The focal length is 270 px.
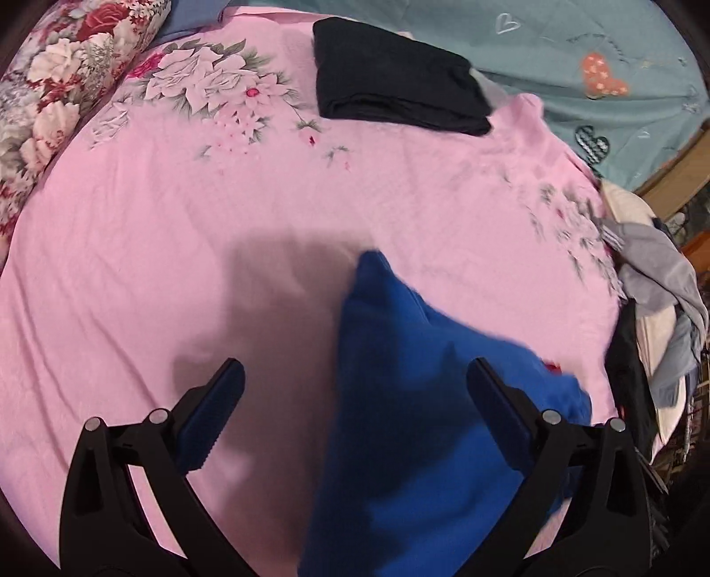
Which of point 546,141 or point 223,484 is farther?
point 546,141

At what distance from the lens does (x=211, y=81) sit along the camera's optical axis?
0.20m

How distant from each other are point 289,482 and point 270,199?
19.5 cm

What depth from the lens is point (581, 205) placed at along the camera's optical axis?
370mm

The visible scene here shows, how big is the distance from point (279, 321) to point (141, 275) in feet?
0.34

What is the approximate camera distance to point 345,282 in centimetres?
18.9

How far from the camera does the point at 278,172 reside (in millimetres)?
202

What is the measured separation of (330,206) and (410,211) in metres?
0.07

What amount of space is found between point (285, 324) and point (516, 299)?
0.710 ft

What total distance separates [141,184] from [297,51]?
25.6cm

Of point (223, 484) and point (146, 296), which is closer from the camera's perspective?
point (223, 484)

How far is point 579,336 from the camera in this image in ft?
0.85

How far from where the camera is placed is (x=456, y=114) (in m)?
0.26

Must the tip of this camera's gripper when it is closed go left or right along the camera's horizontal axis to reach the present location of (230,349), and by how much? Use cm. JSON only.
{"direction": "left", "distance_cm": 7.5}

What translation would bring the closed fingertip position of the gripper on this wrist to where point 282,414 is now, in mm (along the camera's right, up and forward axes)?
(-43, -44, 15)

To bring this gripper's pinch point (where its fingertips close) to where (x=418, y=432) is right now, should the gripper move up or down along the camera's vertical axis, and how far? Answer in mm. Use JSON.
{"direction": "down", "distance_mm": 37}

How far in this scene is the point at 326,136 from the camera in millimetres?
230

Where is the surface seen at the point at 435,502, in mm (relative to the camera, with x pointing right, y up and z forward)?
(41, -112, 101)

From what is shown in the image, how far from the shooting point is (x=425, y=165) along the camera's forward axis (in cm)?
25.7

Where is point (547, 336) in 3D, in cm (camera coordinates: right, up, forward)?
(20.8, -5.8, 23.7)

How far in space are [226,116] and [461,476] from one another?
12.77 inches

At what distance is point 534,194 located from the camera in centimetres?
32.0

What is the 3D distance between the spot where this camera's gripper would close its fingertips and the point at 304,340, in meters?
0.05

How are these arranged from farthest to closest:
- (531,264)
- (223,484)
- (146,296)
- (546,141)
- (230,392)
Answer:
(546,141), (531,264), (146,296), (223,484), (230,392)

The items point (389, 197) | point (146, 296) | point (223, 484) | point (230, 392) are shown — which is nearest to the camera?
point (230, 392)

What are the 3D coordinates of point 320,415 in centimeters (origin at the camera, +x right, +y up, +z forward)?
(-2.1, -8.1, 15.2)
